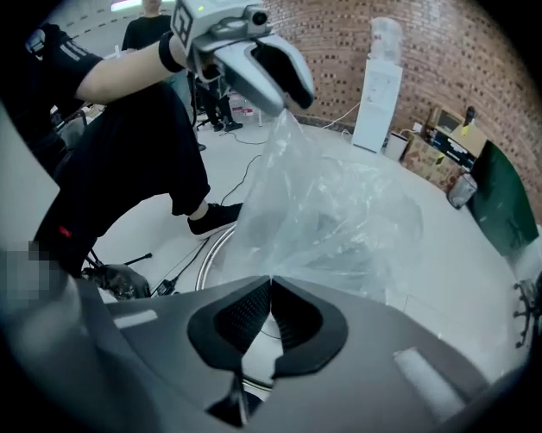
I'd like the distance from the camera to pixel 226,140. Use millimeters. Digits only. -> 1307
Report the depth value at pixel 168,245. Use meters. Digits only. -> 0.512
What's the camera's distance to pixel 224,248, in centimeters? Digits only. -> 50.3
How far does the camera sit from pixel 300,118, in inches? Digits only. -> 62.6
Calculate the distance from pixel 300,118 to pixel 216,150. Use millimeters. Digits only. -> 1319
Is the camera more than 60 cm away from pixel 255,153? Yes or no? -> yes
